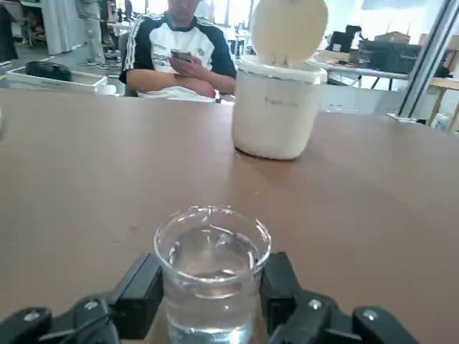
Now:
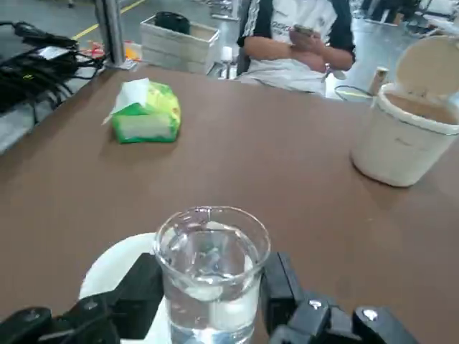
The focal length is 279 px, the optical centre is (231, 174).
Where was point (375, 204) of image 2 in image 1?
[263, 179]
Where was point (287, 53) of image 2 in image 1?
[173, 81]
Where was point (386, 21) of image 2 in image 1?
hidden
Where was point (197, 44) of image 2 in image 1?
[80, 89]
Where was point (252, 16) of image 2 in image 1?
[130, 51]
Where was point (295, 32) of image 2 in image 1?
[174, 58]
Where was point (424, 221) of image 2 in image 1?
[319, 186]
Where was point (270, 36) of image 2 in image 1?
[152, 68]
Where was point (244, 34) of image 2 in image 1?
[124, 68]
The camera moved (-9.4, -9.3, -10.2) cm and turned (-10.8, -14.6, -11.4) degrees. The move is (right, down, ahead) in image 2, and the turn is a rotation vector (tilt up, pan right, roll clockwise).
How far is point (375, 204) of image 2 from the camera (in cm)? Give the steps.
Match in image 1: (263, 179)
Lens distortion: small
Without the rotation = (263, 179) rotated by (10.8, 14.6, 11.4) degrees = (343, 139)
Parallax in y = 139 - 204 = -65 px
Pixels from centre = 139 - 174 = -35 px
Depth = (focal length * move down - pixels from centre * move ahead) / parallax = (279 * (-9.3) - (-35) * (-10.2)) / (-65) = (-2594.7 - 357) / (-65) = -2951.7 / (-65) = 45.4 cm
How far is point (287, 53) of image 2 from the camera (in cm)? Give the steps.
Match in image 1: (173, 81)
Lens distortion: small
Without the rotation = (173, 81) rotated by (10.8, 14.6, 11.4) degrees = (269, 16)
Parallax in y = 16 - 53 = -37 px
Pixels from centre = 16 - 174 = -158 px
Depth = (focal length * move down - pixels from centre * move ahead) / parallax = (279 * (-9.3) - (-158) * (-10.2)) / (-37) = (-2594.7 - 1611.6) / (-37) = -4206.3 / (-37) = 113.7 cm
